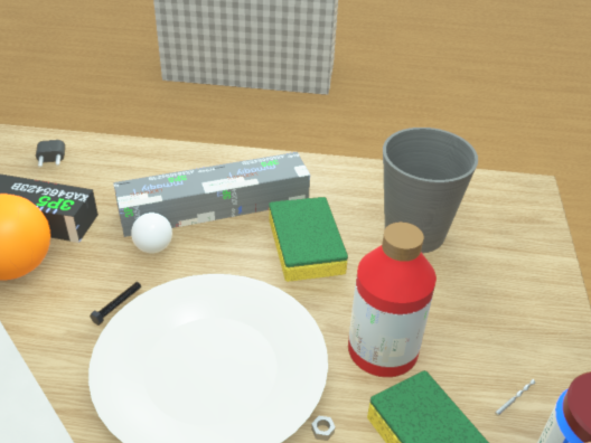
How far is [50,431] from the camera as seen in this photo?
48.6 cm

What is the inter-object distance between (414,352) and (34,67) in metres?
2.527

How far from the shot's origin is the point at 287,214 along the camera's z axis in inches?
27.66

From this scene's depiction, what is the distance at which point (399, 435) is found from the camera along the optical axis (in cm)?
51.0

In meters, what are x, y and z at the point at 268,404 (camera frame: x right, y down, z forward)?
(-0.022, 0.148, 0.553)

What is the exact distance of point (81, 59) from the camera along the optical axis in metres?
2.777

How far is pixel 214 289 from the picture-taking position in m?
0.637

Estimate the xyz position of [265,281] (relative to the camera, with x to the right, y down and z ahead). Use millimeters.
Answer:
(-29, 58, 666)

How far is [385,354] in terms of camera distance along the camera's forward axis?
0.563 meters

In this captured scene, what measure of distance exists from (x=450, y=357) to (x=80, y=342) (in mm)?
326

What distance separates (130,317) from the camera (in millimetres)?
606

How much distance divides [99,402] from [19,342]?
0.372 feet

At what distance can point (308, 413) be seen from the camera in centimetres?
53.5
